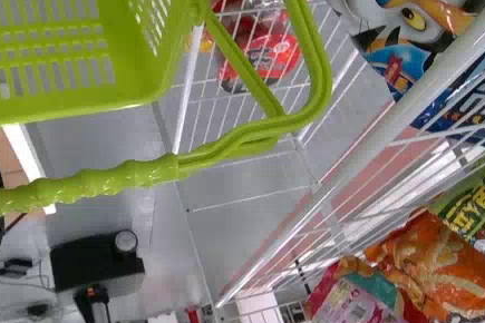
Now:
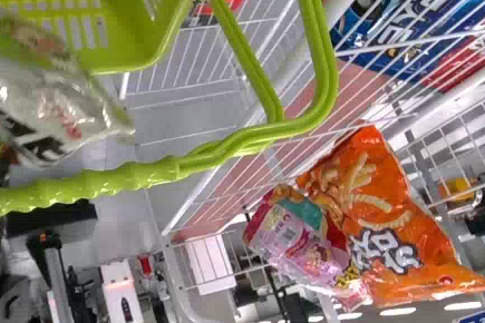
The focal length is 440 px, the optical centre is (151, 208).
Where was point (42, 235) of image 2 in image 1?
[90, 289]
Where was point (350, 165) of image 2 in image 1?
[431, 242]
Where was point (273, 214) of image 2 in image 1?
[340, 289]
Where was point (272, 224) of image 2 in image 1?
[339, 299]
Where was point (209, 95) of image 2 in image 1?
[261, 156]
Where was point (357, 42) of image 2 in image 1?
[433, 112]
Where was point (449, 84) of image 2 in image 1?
out of view
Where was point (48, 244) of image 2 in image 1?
[96, 298]
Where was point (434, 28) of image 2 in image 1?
out of view
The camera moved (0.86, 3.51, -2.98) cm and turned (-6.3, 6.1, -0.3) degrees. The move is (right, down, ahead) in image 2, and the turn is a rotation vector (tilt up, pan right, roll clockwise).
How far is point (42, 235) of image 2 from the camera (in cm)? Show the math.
Match in image 1: (90, 289)
Lens distortion: small
With the camera's turn undone = (90, 289) rotated by (6.3, -6.1, 0.3) degrees = (42, 240)
Disparity in y = 240 − 235 = 5 px, too small to triangulate
Depth ≈ 289.0 cm
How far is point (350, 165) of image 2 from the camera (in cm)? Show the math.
Match in image 1: (431, 242)
Lens distortion: small
With the camera's turn undone = (431, 242) rotated by (6.3, -6.1, 0.3) degrees = (368, 194)
Disparity in y = 194 − 165 = 29 px
Pixels from centre = 194 − 208 = -14 px
Depth = (focal length × move down − pixels from centre × move ahead) / disparity = (440 × 3.51 − (-14) × (-2.98)) / 29 = (1544.4 − 41.72) / 29 = 1502.68 / 29 = 51.8 cm
